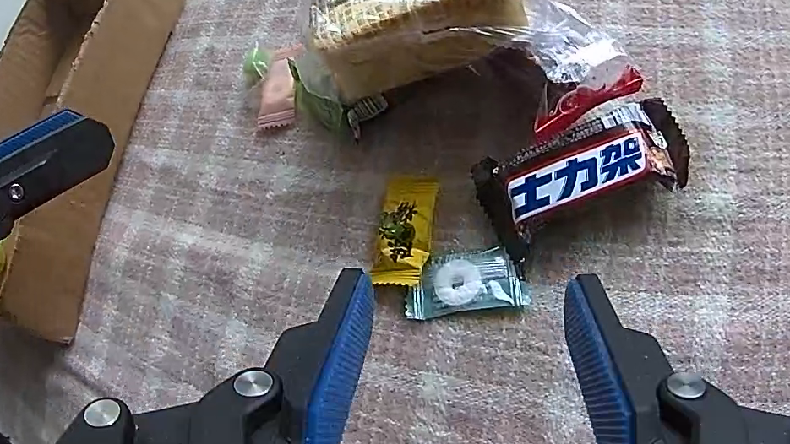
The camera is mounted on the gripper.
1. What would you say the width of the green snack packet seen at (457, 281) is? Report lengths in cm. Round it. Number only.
2
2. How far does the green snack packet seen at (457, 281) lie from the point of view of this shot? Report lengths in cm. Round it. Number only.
19
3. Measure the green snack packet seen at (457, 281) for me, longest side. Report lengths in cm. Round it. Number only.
4
